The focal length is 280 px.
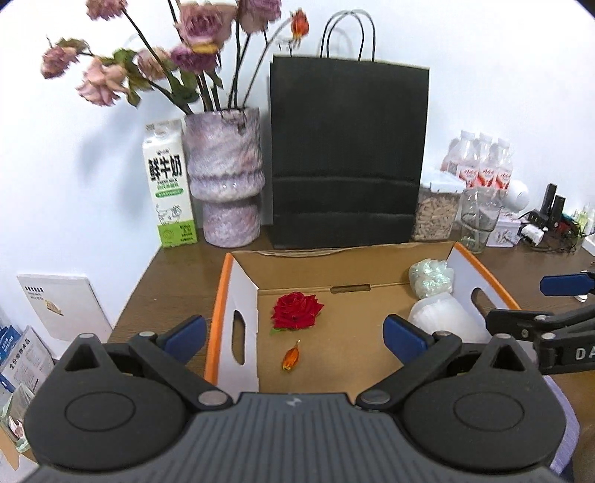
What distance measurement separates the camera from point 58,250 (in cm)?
60.6

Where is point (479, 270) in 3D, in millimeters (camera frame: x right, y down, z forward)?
(246, 29, 312)

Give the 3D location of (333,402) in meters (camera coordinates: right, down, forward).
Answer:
(0.009, 0.037, 0.059)

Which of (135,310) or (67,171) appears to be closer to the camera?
(135,310)

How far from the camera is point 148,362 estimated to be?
0.073m

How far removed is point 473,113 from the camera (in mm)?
475

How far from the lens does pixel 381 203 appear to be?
1.524 feet

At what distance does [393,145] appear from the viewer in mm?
410

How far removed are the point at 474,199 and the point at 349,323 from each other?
15.07 inches

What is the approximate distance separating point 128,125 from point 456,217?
715mm

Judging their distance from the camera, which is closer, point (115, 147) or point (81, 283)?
point (115, 147)

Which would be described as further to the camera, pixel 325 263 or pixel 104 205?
pixel 104 205

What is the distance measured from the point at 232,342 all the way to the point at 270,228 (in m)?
0.322

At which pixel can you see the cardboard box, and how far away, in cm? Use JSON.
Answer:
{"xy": [238, 294], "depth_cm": 31.8}

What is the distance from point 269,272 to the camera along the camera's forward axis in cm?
36.9

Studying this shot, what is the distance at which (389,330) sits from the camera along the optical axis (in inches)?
5.23

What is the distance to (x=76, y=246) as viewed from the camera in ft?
1.979

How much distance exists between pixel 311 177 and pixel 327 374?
0.301m
